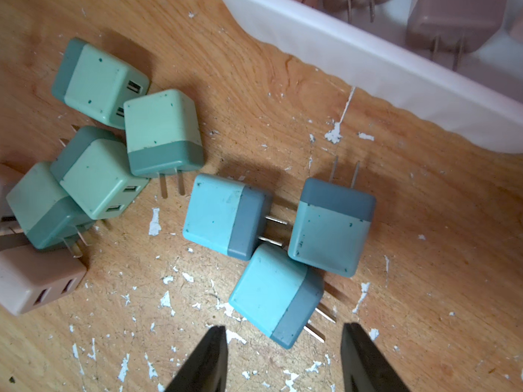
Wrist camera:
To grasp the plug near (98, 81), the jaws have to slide left.
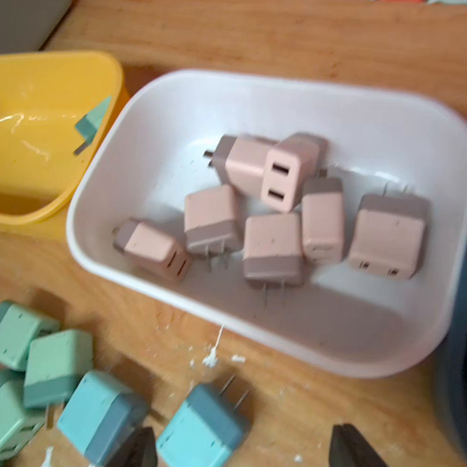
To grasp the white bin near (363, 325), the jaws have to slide right.
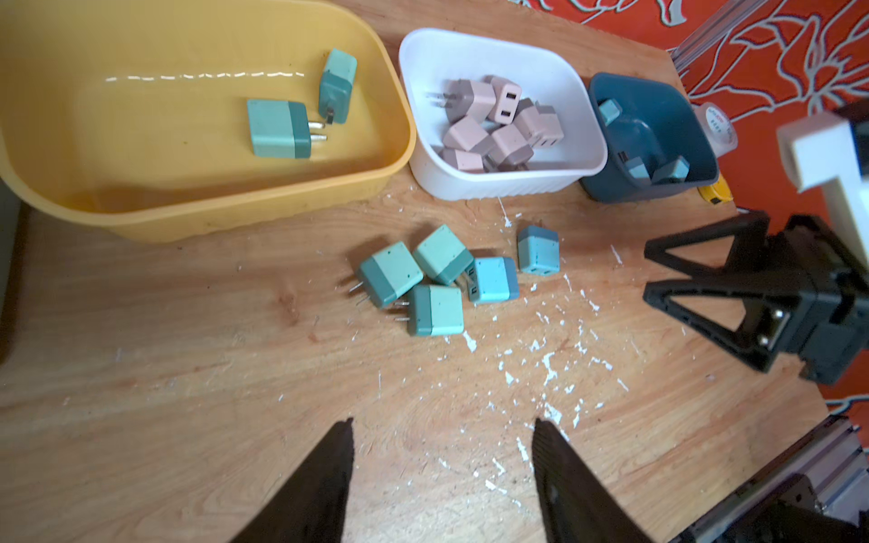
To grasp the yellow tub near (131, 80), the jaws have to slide left.
